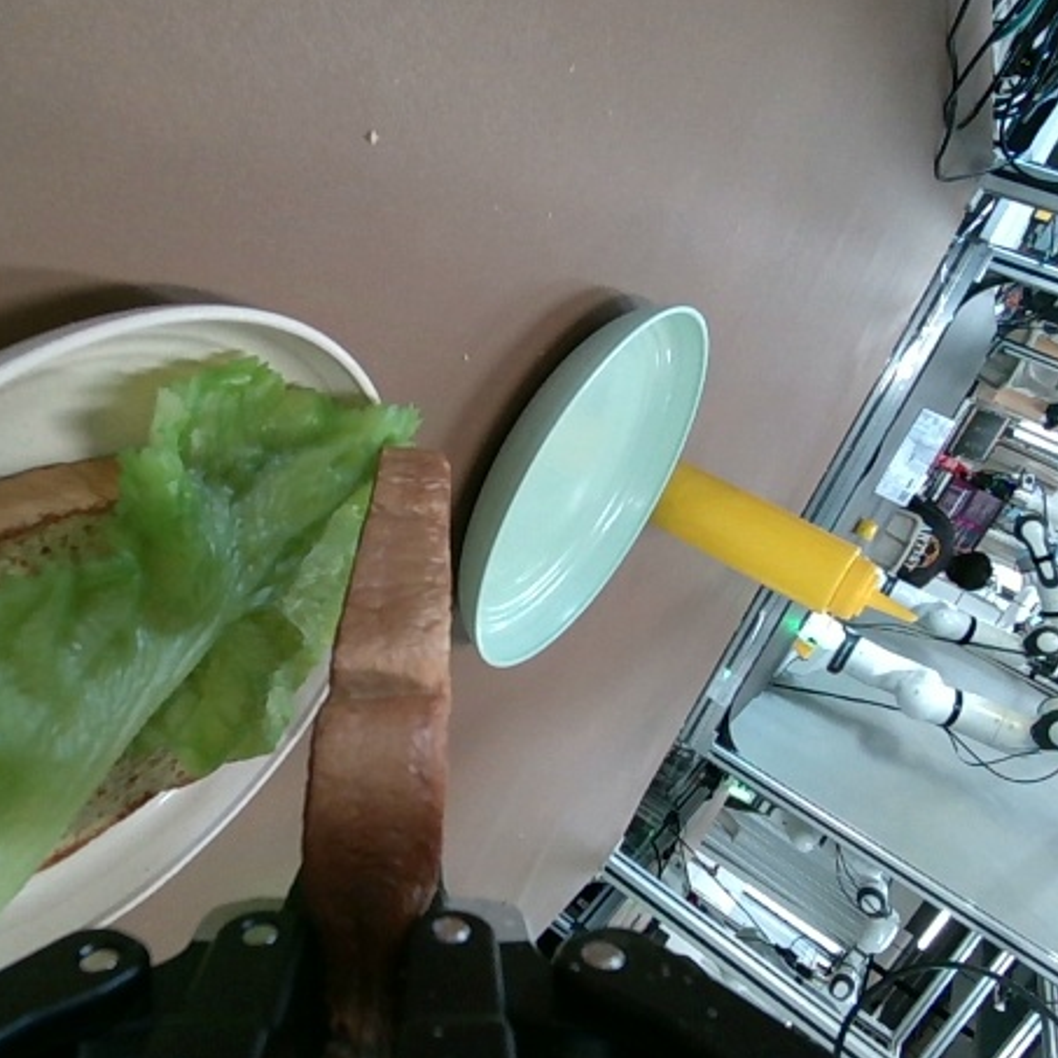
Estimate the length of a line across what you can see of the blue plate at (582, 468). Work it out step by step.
Physical size ≈ 19.0 cm
Edge pixels: (480, 653), (671, 310)
Size in the image = √((671 − 480)² + (653 − 310)²) = 393 px
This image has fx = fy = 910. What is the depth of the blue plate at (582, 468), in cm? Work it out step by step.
Depth = focal length × physical size / size in the image = 910 × 19.0 / 393 = 44.0 cm
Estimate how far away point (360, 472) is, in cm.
24.4
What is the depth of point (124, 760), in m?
0.244
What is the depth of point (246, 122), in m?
0.209
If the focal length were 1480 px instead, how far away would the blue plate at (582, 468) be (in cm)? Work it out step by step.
Depth = focal length × physical size / size in the image = 1480 × 19.0 / 393 = 71.6 cm
